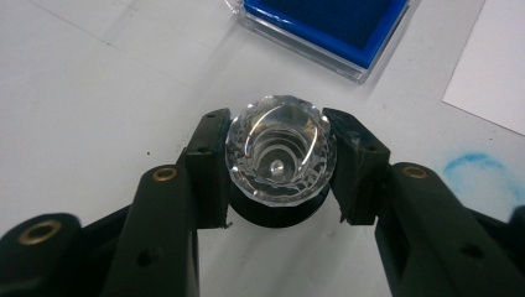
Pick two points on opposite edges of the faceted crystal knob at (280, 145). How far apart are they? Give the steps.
True size ≈ 3.7 cm
Opposite edges: (280, 97), (280, 206)
Size in pixels = 206 - 97 = 109 px
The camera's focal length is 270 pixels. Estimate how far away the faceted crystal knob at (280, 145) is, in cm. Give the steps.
Distance from the camera = focal length × true size / size in pixels = 270 × 3.7 / 109 = 9.2 cm
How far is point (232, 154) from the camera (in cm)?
9.2
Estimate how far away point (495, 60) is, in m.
0.156
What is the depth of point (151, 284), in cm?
4.6
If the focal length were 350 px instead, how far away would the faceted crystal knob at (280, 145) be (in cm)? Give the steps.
Distance from the camera = focal length × true size / size in pixels = 350 × 3.7 / 109 = 11.9 cm
